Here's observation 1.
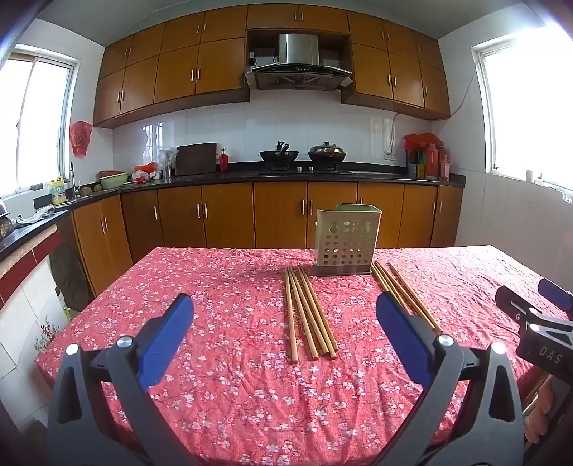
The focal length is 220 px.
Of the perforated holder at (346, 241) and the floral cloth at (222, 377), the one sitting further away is the perforated holder.
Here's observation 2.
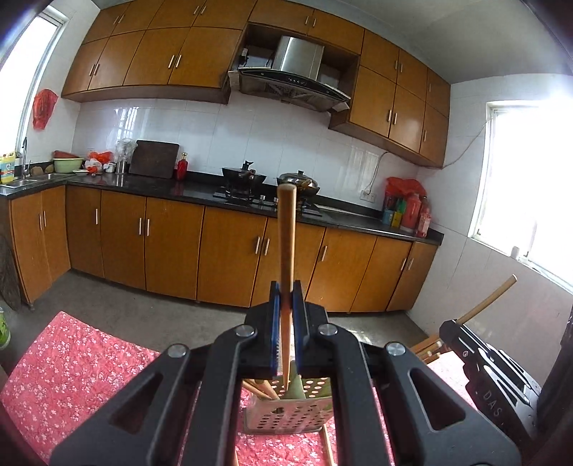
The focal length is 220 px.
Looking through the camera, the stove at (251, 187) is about 5 ft away.
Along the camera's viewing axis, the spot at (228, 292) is 5 ft out.
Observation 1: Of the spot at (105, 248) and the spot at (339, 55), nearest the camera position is the spot at (105, 248).
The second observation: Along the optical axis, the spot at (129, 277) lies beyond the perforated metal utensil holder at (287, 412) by 3 ft.
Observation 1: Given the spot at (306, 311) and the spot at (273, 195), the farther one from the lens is the spot at (273, 195).
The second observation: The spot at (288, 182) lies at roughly 5 ft from the camera.
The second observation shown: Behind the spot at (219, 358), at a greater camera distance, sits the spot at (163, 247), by 4 ft.
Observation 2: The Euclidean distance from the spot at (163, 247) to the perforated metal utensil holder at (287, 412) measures 4 ft.
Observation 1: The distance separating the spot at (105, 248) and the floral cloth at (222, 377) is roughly 5 ft.
